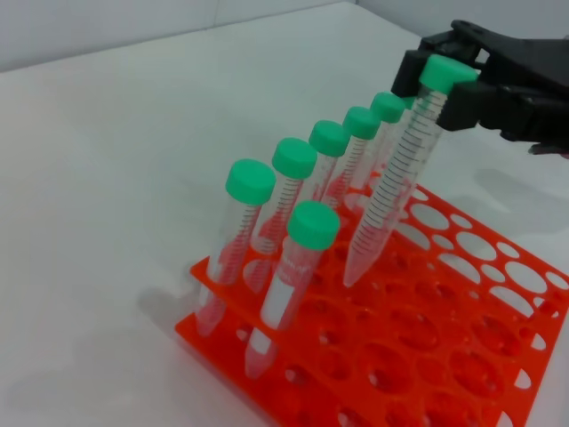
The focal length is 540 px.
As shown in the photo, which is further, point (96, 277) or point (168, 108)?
point (168, 108)

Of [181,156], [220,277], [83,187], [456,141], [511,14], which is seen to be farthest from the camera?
[511,14]

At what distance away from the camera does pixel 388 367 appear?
0.910 ft

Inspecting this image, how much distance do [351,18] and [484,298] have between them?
62.1cm

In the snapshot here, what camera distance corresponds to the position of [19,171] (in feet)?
1.192

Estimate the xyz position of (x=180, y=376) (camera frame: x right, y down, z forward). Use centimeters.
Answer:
(-5.0, 8.3, 28.2)

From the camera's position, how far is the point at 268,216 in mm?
279

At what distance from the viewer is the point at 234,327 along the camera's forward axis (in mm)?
299

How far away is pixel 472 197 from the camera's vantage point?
527 mm

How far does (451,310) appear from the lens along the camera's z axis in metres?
0.324

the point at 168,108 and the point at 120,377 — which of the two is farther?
the point at 168,108

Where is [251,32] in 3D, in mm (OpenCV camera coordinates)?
(-34, -230, 682)

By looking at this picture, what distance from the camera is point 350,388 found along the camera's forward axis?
0.241 meters

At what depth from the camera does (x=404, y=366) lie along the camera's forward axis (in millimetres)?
271

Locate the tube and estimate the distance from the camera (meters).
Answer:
(391,191), 0.285 meters

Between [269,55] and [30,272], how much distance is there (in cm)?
42.7

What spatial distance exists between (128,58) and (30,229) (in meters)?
0.260

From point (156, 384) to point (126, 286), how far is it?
0.217ft
